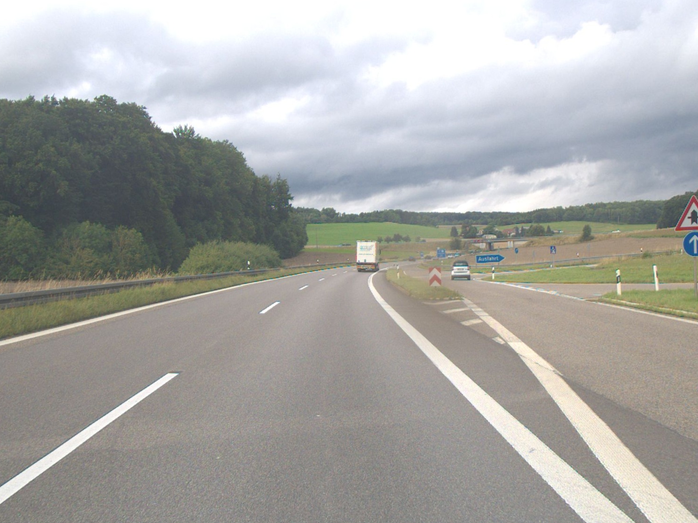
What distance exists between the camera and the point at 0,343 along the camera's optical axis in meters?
13.7

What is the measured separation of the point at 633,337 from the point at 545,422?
8.89m

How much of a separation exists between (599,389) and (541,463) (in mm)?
3712

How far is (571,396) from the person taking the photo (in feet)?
28.7

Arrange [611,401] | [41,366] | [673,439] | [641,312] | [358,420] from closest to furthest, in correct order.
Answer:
1. [673,439]
2. [358,420]
3. [611,401]
4. [41,366]
5. [641,312]

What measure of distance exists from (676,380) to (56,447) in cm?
761

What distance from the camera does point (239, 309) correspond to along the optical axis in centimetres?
2351

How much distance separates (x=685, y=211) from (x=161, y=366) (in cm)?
1780

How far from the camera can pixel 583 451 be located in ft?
20.6

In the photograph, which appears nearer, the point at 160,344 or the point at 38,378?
the point at 38,378

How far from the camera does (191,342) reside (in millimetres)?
14269

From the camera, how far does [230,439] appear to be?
656 cm

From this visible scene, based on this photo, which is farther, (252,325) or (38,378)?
(252,325)

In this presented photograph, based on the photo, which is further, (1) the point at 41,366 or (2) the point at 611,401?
(1) the point at 41,366

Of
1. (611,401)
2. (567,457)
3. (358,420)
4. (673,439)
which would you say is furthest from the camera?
(611,401)

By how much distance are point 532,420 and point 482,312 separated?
15297 mm

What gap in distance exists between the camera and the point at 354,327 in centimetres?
1778

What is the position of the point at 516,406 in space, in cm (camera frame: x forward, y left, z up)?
(821, -181, -149)

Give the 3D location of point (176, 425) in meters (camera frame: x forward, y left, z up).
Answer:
(7.06, 1.62, -1.47)

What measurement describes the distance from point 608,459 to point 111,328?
1323 cm

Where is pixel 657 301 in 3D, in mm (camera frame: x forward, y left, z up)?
(23742, -9630, -1200)

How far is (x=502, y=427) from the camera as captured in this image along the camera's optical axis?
716 centimetres

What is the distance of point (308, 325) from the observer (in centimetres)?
1814
